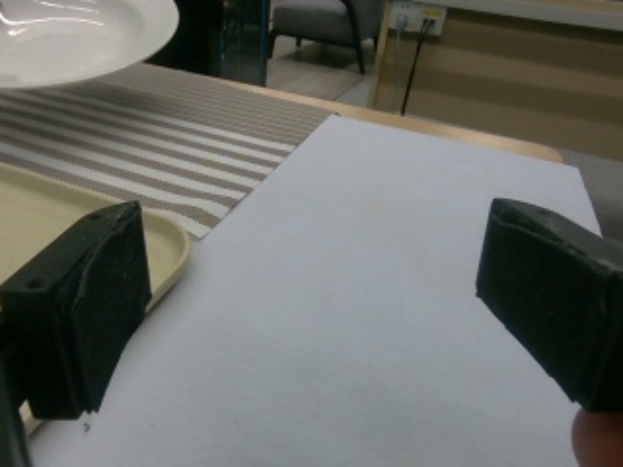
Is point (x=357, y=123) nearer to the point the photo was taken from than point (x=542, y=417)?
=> no
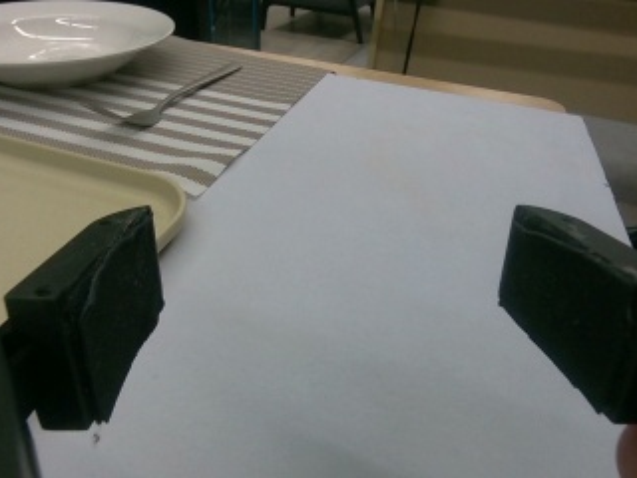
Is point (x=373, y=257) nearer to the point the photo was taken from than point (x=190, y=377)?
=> no
